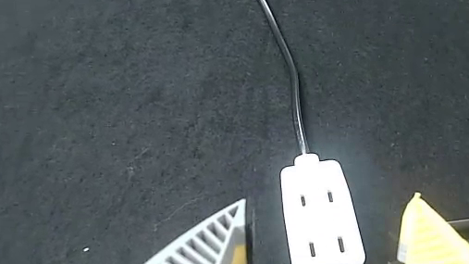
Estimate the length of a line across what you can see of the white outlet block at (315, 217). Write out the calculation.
Actual size ≈ 2.8 cm
Opposite edges: (285, 222), (354, 211)
Apparent size = √((354 − 285)² + (222 − 211)²) = 70 px
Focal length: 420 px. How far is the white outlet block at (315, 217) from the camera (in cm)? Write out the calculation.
Distance from the camera = focal length × actual size ÷ apparent size = 420 × 2.8 ÷ 70 = 16.8 cm
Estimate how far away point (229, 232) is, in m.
0.104
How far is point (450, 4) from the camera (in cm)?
24.9
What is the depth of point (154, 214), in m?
0.196
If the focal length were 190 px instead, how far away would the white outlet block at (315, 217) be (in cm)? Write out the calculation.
Distance from the camera = focal length × actual size ÷ apparent size = 190 × 2.8 ÷ 70 = 7.6 cm
